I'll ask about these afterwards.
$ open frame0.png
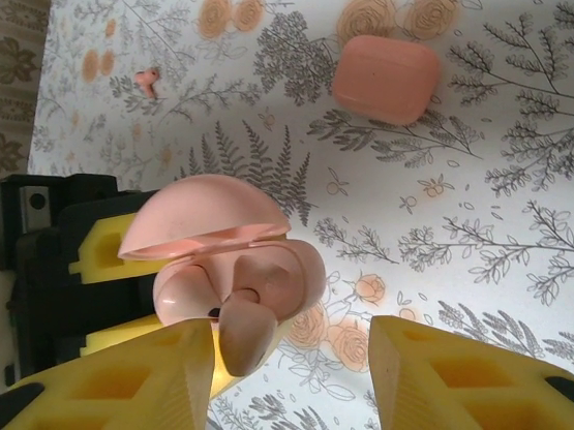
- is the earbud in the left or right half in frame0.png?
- Left.
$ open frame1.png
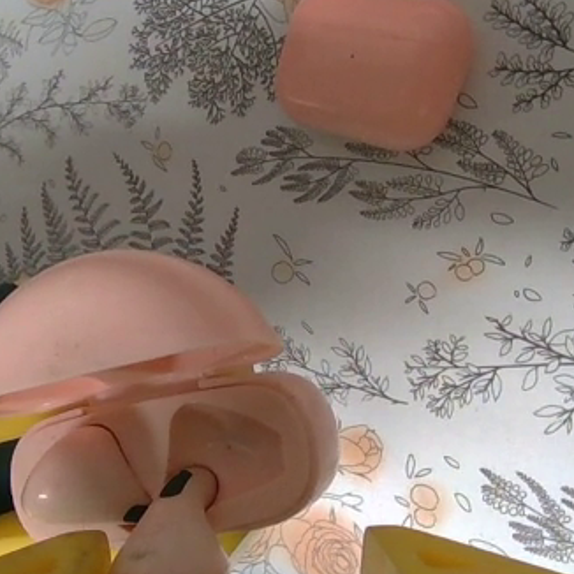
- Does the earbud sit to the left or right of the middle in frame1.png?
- Left.
